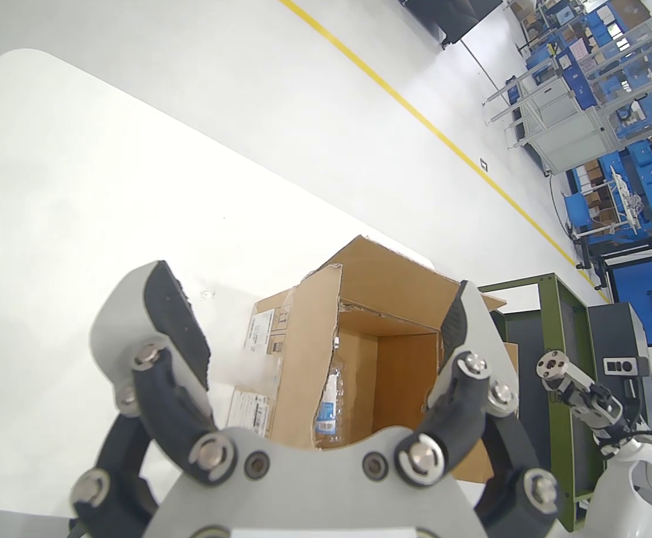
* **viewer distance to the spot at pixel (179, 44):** 115.9 cm
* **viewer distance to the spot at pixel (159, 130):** 45.6 cm
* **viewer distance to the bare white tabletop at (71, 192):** 36.6 cm
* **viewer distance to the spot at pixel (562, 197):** 422.4 cm
